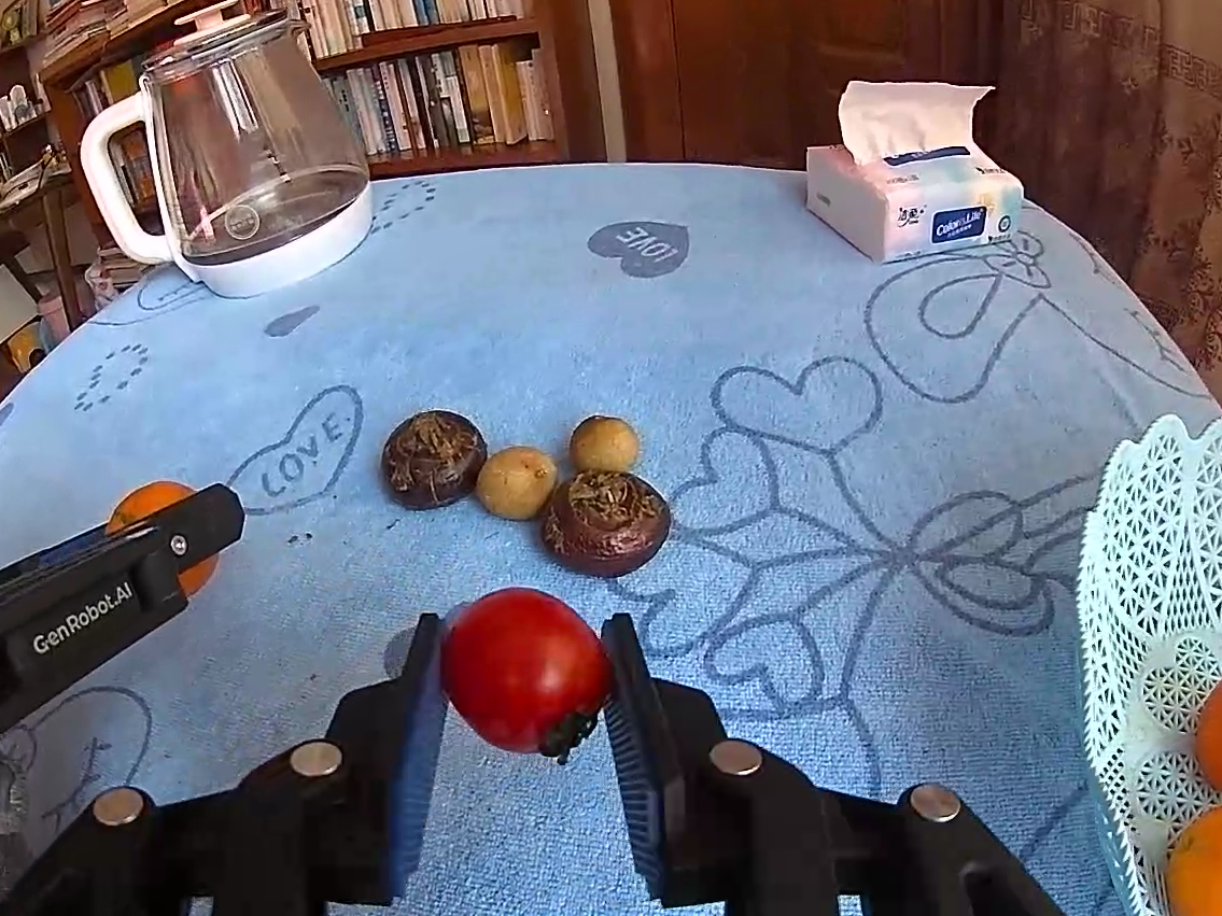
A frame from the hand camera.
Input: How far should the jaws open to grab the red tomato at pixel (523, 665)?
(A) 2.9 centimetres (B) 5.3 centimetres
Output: A
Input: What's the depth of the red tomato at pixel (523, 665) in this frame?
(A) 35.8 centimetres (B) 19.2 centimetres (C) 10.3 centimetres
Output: C
